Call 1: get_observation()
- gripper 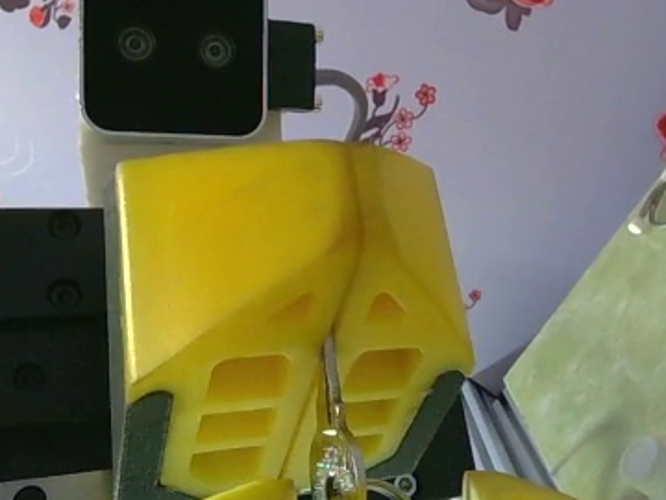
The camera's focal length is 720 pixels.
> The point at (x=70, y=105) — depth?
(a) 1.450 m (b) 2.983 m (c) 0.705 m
(c) 0.705 m
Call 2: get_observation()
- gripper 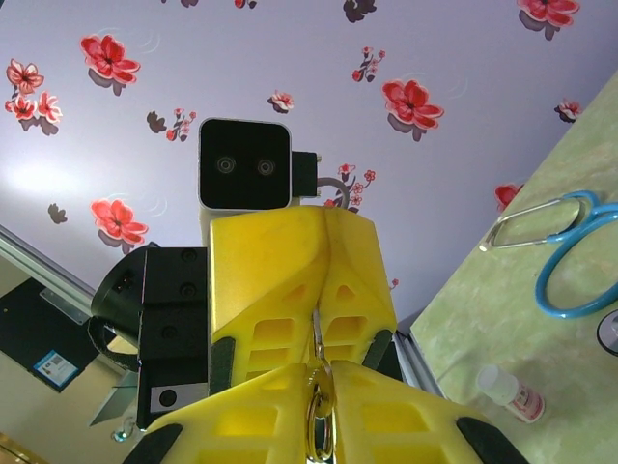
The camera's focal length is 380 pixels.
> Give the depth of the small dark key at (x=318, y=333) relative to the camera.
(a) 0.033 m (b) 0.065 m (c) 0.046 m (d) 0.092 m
(d) 0.092 m
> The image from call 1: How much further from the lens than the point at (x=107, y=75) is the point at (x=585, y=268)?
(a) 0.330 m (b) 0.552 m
(b) 0.552 m
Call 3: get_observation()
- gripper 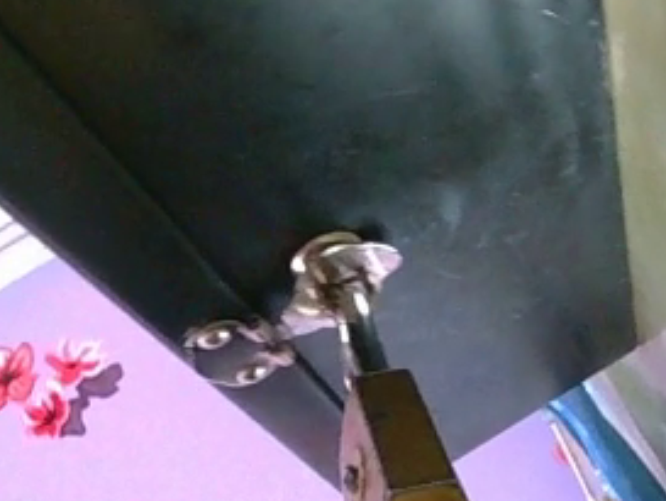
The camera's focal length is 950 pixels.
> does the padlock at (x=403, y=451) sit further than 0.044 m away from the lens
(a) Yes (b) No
(a) Yes
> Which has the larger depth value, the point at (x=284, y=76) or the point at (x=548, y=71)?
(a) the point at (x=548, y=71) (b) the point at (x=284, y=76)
(a) the point at (x=548, y=71)
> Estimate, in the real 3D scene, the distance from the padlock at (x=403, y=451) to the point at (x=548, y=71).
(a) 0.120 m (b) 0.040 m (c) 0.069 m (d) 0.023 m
(c) 0.069 m
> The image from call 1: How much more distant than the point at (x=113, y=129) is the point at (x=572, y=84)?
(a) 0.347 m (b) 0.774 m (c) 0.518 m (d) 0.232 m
(c) 0.518 m
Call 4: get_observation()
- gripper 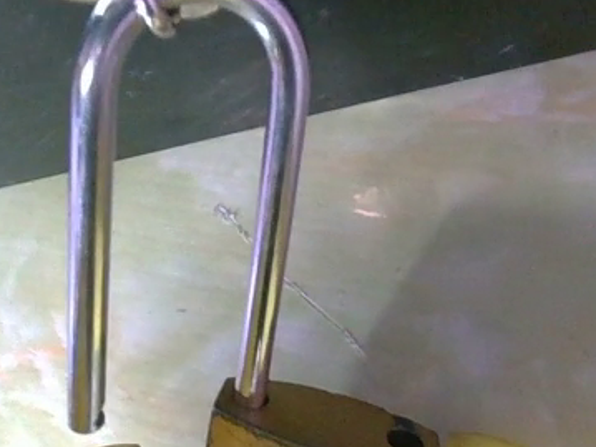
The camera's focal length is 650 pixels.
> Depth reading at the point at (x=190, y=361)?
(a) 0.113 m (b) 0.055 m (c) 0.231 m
(a) 0.113 m
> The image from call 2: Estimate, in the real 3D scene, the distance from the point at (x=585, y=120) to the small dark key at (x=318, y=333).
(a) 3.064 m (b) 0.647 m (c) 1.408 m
(b) 0.647 m
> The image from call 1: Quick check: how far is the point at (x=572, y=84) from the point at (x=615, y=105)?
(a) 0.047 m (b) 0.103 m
(a) 0.047 m
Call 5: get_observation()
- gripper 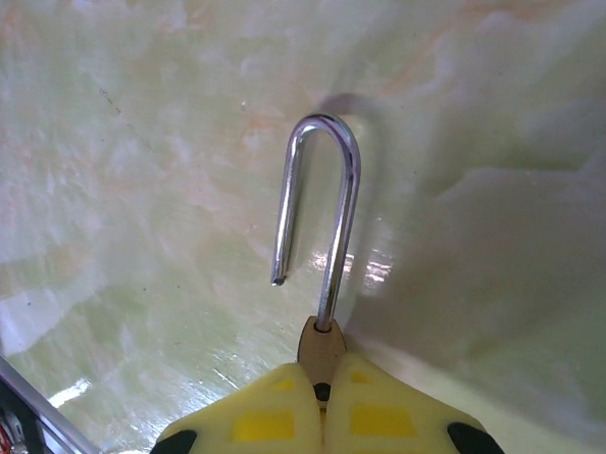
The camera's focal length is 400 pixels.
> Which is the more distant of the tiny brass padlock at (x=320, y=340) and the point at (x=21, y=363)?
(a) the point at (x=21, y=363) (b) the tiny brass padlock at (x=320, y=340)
(a) the point at (x=21, y=363)
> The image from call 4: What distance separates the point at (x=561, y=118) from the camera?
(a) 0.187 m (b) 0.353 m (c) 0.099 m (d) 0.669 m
(c) 0.099 m
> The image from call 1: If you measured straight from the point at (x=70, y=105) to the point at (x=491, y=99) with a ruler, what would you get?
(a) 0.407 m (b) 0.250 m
(a) 0.407 m
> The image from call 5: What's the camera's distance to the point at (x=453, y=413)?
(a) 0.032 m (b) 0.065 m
(b) 0.065 m
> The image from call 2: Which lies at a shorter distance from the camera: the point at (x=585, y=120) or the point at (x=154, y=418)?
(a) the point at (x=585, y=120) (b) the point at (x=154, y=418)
(b) the point at (x=154, y=418)
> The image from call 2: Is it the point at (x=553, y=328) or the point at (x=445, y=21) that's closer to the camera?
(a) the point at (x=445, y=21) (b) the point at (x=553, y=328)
(b) the point at (x=553, y=328)
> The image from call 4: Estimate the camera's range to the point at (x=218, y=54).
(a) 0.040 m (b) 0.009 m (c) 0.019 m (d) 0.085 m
(d) 0.085 m
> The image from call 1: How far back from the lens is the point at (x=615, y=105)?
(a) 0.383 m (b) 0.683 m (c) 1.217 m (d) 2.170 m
(b) 0.683 m
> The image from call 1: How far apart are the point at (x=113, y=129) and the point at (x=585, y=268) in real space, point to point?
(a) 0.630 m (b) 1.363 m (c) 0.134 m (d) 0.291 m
(a) 0.630 m
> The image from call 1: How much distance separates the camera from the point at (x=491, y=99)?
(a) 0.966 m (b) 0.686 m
(b) 0.686 m
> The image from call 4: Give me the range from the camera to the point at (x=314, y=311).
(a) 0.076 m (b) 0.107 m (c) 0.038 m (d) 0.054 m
(b) 0.107 m
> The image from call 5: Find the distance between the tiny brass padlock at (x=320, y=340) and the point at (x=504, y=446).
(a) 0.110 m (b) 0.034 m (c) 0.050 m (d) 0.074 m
(c) 0.050 m
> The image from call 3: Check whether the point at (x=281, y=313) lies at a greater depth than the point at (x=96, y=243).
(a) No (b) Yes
(b) Yes
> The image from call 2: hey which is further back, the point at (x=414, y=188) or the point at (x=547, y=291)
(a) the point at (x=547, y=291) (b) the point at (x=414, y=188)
(b) the point at (x=414, y=188)
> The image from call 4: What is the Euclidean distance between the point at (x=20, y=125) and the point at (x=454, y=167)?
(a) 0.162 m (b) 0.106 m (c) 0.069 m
(c) 0.069 m
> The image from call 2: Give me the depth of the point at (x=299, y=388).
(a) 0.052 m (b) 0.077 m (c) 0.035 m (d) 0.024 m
(b) 0.077 m
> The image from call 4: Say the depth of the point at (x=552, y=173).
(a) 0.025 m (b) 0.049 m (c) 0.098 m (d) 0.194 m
(c) 0.098 m
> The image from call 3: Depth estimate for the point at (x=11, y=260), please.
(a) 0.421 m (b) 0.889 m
(b) 0.889 m
